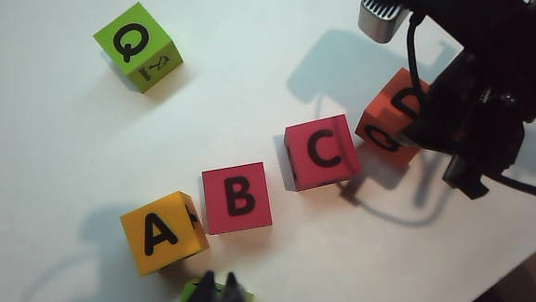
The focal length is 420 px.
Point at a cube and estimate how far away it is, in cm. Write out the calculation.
Pixel: (319, 145)
Opposite edges: (289, 160), (353, 144)
Apparent size = sqrt((353 - 289)**2 + (160 - 144)**2) = 66 px
Physical size ~ 5.3 cm
Depth = focal length * physical size / apparent size = 420 * 5.3 / 66 = 33.7 cm
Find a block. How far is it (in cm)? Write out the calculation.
Pixel: (135, 41)
Opposite edges: (116, 18), (164, 76)
Apparent size = sqrt((164 - 116)**2 + (76 - 18)**2) = 75 px
Physical size ~ 6.8 cm
Depth = focal length * physical size / apparent size = 420 * 6.8 / 75 = 38.1 cm
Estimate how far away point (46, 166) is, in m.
0.401
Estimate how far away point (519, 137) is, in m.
0.237
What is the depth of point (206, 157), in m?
0.397
